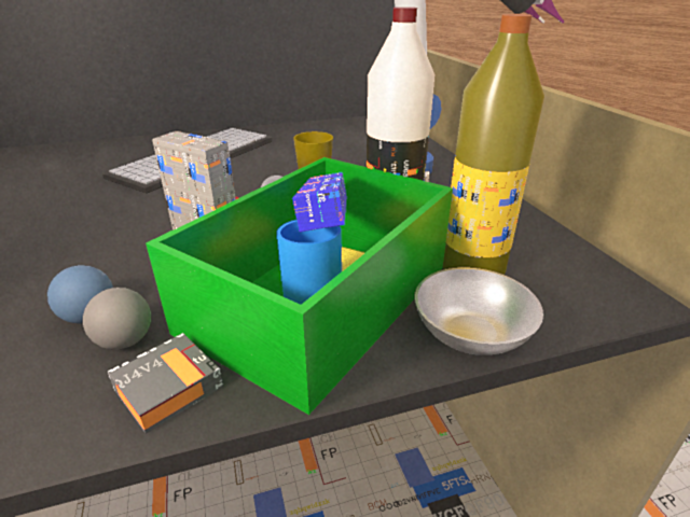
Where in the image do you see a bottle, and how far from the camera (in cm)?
[494, 151], 51.6 cm

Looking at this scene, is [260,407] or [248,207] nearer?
[260,407]

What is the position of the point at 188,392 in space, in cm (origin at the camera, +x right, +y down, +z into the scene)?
(-14.6, 12.5, 42.8)

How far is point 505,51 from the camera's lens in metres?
0.485

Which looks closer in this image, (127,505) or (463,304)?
(463,304)

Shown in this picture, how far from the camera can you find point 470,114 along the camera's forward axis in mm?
516

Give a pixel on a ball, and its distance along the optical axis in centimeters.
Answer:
[76,291], 50.3 centimeters

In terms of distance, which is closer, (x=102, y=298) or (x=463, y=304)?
(x=102, y=298)

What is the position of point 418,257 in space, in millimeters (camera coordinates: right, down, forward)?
(88, -1, 549)

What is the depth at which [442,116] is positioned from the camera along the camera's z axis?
3.920ft

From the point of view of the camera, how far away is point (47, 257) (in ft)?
2.181

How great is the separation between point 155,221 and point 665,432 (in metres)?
0.867

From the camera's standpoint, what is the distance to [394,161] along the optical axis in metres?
0.635

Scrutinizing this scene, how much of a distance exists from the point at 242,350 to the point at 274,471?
0.964 metres

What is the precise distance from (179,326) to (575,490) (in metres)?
0.868

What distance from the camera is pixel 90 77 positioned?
1.056 metres

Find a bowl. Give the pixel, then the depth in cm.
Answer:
(478, 310), 55.2 cm

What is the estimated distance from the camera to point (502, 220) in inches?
22.13

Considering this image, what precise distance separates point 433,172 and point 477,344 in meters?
0.556

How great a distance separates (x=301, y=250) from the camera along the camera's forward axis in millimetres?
459
